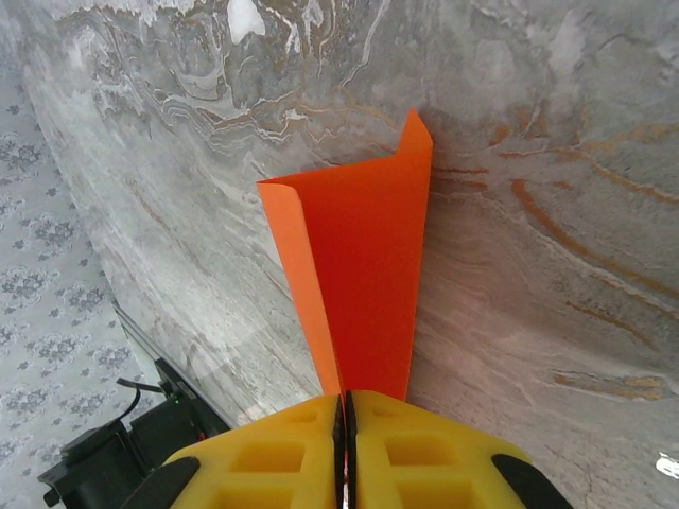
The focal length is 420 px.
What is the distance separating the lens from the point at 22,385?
2.028 feet

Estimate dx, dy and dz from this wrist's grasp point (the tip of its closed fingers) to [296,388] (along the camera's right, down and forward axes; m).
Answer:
(-0.026, 0.039, 0.138)

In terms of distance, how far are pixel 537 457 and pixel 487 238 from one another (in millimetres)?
67

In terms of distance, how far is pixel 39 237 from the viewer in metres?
0.595

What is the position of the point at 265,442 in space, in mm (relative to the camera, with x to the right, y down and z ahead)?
(-13, 32, 71)

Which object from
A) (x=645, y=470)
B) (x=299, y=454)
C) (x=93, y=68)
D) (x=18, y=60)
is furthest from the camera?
(x=18, y=60)

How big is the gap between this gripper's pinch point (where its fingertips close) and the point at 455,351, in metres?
0.046

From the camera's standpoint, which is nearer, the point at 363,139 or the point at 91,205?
the point at 363,139

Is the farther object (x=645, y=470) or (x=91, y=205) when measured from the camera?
(x=91, y=205)

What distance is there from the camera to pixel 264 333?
234mm

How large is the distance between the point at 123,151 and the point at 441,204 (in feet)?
0.888

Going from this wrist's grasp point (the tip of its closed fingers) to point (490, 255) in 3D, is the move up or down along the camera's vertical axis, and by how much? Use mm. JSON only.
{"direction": "up", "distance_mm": 35}

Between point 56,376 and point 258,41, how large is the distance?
71.2cm

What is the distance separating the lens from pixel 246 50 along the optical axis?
142mm

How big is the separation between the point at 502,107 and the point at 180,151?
18.0 centimetres

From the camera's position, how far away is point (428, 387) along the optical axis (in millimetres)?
142

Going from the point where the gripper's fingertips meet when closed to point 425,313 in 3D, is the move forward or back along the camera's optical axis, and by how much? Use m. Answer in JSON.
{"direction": "forward", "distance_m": 0.034}

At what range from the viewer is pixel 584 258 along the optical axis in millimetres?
85

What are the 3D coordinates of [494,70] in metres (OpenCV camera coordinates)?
(0.031, -0.037, 0.083)

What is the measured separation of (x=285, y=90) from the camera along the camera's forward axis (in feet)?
0.442

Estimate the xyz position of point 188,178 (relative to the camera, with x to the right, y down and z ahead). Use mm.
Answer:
(-84, -42, 226)

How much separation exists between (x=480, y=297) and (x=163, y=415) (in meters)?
0.437

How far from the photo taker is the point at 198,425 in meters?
0.451

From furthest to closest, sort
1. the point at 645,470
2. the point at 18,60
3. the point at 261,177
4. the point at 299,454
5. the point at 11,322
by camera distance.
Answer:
the point at 11,322, the point at 18,60, the point at 261,177, the point at 645,470, the point at 299,454

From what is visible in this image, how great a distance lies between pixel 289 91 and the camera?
134mm

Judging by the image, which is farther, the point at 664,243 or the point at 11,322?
the point at 11,322

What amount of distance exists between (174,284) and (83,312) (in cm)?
42.4
